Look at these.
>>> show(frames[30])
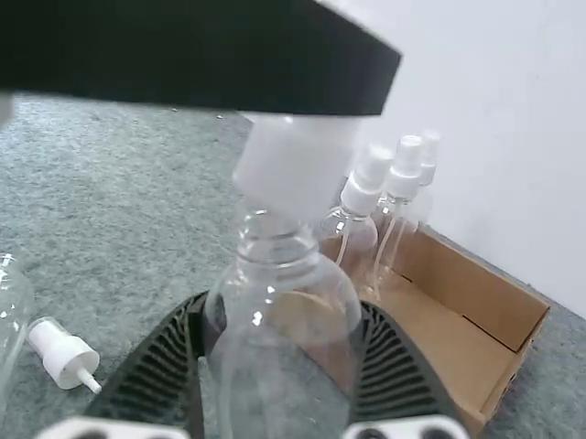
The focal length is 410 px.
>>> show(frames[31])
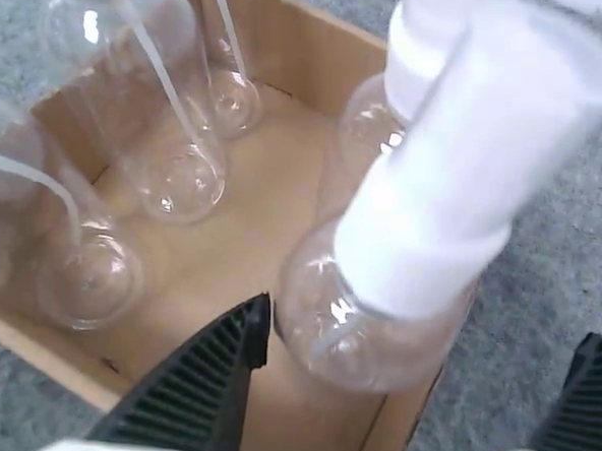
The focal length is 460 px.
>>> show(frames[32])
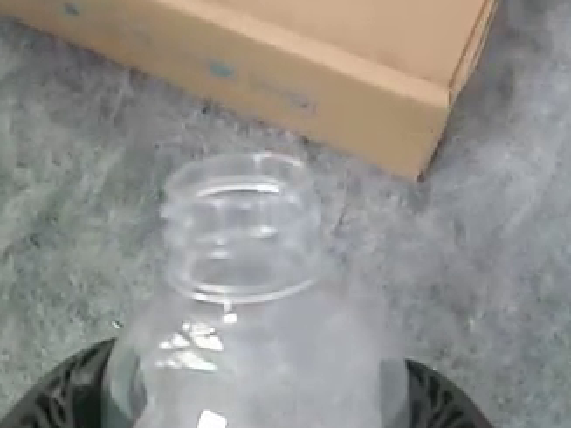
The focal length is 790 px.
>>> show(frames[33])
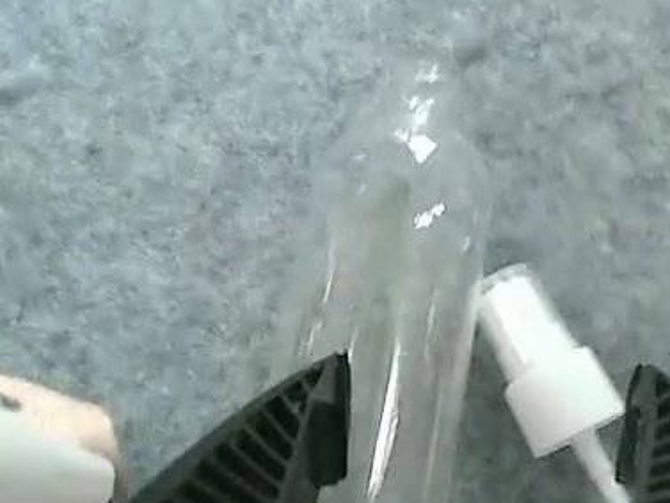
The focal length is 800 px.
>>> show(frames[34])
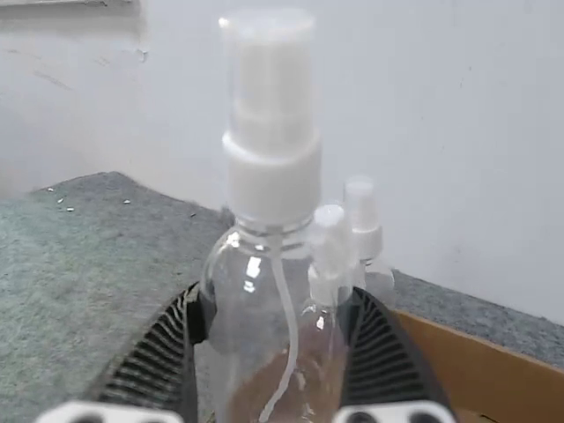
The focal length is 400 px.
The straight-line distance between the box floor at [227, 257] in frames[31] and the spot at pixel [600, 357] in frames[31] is 14.0 centimeters.
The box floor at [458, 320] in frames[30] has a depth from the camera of 36.0 centimeters.
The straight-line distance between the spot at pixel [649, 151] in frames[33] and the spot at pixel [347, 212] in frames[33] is 8.8 centimeters.
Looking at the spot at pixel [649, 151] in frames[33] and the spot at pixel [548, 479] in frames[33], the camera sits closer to the spot at pixel [548, 479] in frames[33].
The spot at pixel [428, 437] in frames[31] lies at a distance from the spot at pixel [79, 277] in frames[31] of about 15.1 centimeters.
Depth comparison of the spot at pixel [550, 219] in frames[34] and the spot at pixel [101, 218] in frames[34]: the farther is the spot at pixel [101, 218] in frames[34].
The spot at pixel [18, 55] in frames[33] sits 23.9 centimeters from the camera.
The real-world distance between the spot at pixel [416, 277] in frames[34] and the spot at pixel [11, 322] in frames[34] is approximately 34.5 centimeters.
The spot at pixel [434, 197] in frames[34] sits 34.1 centimeters from the camera.
